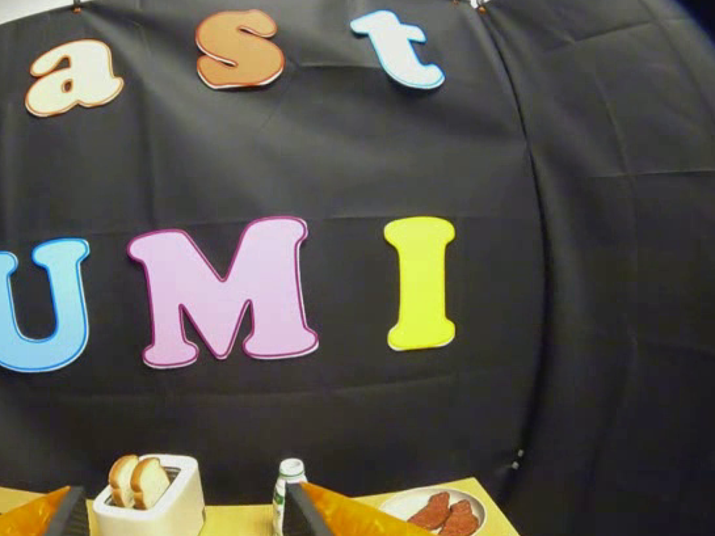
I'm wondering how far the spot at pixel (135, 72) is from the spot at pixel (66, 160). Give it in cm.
Around 29.0 centimetres.
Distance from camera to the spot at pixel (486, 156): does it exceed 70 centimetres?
Yes.
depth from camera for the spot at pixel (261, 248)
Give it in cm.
Around 84.5 centimetres.
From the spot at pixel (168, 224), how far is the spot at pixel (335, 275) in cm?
Around 36.6 centimetres.
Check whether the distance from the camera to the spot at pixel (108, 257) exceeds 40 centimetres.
Yes.
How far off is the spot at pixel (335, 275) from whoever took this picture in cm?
Around 88.8 centimetres.
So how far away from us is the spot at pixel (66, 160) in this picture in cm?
Around 71.5 centimetres.
